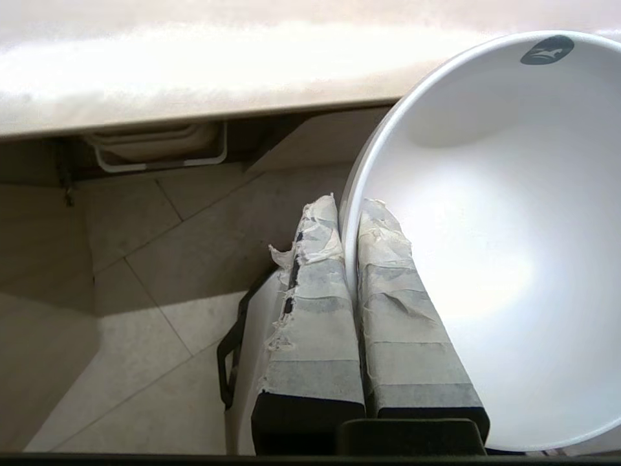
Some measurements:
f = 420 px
1. Compute the depth of the spot at pixel (204, 70) in camera coordinates. Answer in cm. Use a full sentence.
The spot at pixel (204, 70) lies at roughly 26.9 cm from the camera.
2. In this picture, how far from the camera is the spot at pixel (110, 118)? Answer in cm. Use a full sentence.
In this image, the depth of the spot at pixel (110, 118) is roughly 25.7 cm.
3. I want the one farther from the camera, the spot at pixel (307, 65) or the spot at pixel (37, 249). Use a full sentence.
Depth comparison of the spot at pixel (307, 65) and the spot at pixel (37, 249): the farther is the spot at pixel (37, 249).
